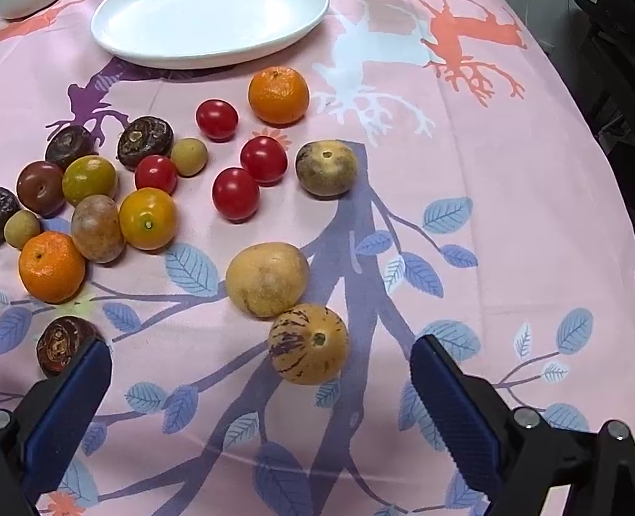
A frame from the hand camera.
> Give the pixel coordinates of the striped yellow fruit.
(308, 344)
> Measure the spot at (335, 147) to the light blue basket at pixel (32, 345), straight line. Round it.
no light blue basket visible
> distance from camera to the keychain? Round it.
not in view
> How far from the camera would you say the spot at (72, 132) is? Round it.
approx. 9 in
